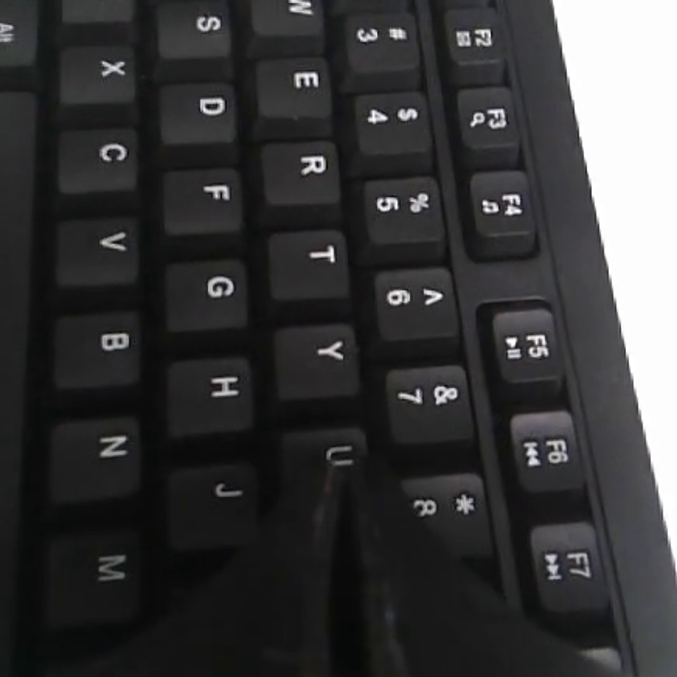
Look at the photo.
For the fingers to line up with the keyboard at (182,252), the hand should shift 3.0 cm left.
The gripper's remaining advance to be level with the keyboard at (182,252) is 4.0 cm.
According to the wrist camera, the keyboard at (182,252) sits relative to the claw's center line at 3.9 cm up.
